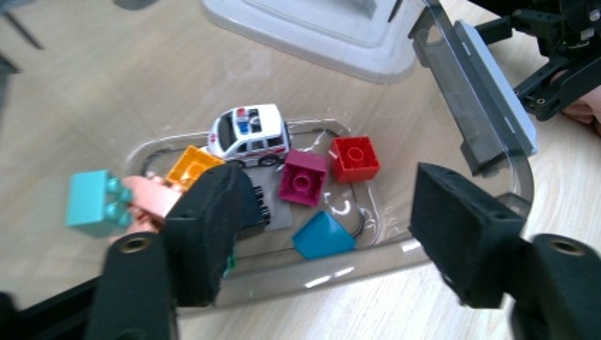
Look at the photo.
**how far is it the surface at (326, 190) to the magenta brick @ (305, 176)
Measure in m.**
about 0.04 m

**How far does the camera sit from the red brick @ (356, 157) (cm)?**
about 26 cm

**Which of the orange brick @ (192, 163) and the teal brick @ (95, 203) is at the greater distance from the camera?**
the orange brick

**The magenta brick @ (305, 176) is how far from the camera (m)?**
about 0.23 m

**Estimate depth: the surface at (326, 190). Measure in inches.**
about 10 in

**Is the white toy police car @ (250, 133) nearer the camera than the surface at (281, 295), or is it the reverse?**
the surface at (281, 295)

